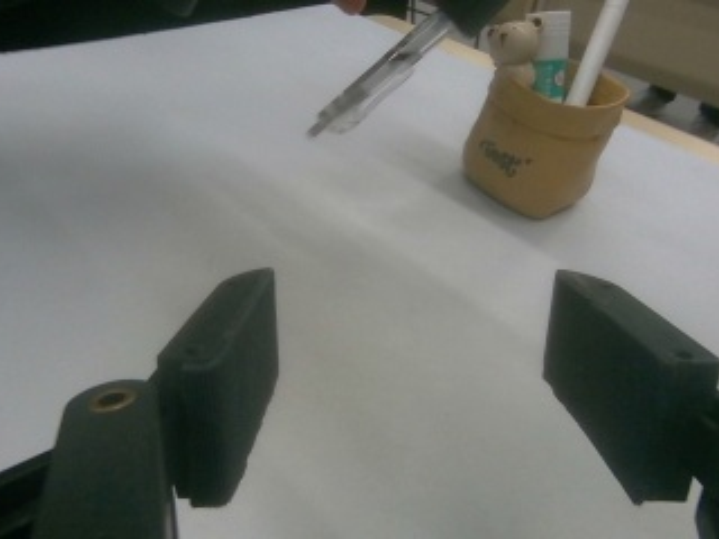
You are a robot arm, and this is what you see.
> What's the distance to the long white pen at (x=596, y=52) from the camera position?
0.282 meters
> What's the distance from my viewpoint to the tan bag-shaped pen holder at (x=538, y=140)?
0.277 meters
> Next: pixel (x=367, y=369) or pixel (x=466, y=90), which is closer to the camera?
pixel (x=367, y=369)
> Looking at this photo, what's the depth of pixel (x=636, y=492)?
0.073 meters
